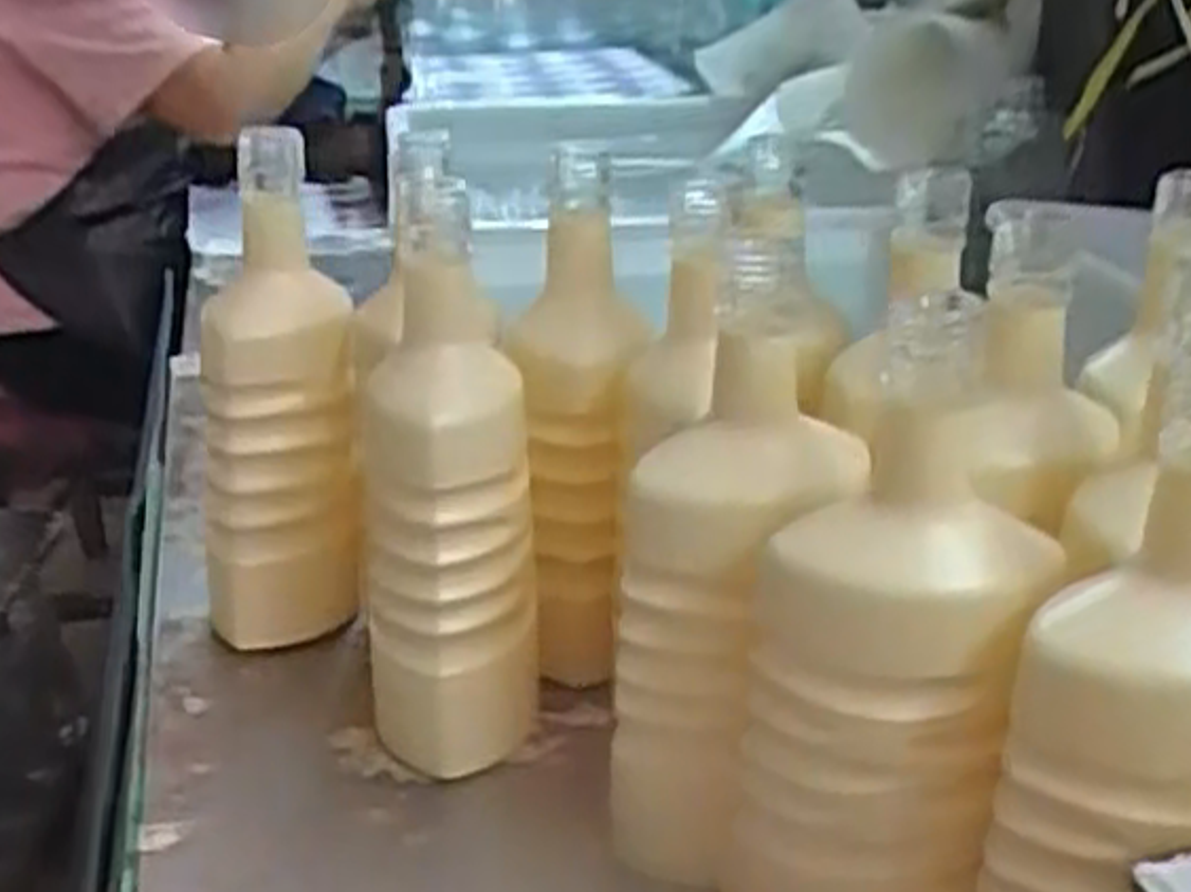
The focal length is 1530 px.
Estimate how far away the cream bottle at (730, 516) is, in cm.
58.6
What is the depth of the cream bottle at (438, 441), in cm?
66.3
